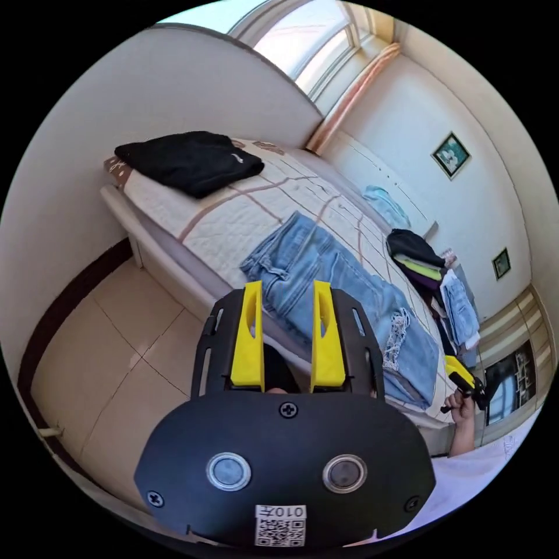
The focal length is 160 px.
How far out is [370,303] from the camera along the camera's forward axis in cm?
35.7

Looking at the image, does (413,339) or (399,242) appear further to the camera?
(399,242)

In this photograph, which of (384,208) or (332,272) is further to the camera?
(384,208)

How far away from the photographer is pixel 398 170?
5.622 ft

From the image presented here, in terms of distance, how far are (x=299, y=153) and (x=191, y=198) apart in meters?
1.645

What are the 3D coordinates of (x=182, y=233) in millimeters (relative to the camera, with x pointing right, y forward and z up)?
(-205, 293, 108)

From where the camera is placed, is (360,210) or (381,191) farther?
(381,191)

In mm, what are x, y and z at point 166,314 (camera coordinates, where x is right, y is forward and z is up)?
(-655, 793, -166)

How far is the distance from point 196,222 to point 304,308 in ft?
0.923

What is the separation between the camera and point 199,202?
326 millimetres

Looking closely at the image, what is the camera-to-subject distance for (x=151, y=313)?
29.21 inches

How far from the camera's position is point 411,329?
405mm

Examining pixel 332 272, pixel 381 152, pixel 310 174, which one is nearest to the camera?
pixel 332 272

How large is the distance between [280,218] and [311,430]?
455 millimetres

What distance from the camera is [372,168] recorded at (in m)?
1.864

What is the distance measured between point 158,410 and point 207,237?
0.870m

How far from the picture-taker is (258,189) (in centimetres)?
47.1

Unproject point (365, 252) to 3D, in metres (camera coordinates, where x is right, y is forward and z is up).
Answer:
(0.357, 0.636, 0.141)

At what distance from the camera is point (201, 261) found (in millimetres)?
304

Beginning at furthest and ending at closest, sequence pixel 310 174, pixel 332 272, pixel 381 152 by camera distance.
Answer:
1. pixel 381 152
2. pixel 310 174
3. pixel 332 272

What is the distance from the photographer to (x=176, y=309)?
2.730 ft

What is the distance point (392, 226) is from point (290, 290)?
2261mm

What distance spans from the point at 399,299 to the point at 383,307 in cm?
13.1
